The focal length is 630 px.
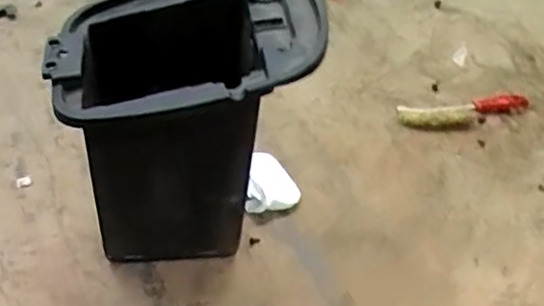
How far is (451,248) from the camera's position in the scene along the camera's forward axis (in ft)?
2.972

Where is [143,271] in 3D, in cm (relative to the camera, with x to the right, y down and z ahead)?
(-17.5, 16.3, 84.4)

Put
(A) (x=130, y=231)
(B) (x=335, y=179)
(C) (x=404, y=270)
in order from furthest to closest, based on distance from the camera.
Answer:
(B) (x=335, y=179), (C) (x=404, y=270), (A) (x=130, y=231)

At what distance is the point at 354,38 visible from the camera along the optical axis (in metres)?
1.236

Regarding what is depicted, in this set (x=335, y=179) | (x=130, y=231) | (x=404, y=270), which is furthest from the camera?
(x=335, y=179)

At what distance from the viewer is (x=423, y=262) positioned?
0.884 meters

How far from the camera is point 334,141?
1044mm

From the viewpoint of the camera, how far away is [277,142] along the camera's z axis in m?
1.032

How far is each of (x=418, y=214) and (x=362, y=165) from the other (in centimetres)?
11.8

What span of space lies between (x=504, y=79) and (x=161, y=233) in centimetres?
72.6

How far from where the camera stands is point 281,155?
101.6cm

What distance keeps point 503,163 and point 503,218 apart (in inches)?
4.76

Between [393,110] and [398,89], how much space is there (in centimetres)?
6.9

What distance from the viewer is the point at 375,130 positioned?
1.060m

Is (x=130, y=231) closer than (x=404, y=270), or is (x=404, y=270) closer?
(x=130, y=231)

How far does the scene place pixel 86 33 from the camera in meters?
0.696

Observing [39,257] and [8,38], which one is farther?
[8,38]

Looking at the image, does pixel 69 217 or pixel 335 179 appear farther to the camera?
pixel 335 179

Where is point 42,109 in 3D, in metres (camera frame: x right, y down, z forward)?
(-0.368, -0.071, 0.986)

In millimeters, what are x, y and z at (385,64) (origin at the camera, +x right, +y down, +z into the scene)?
(205, -160, 1196)

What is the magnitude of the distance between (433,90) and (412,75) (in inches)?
1.83

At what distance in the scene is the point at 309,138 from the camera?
1049mm

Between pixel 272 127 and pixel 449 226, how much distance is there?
32.0 cm
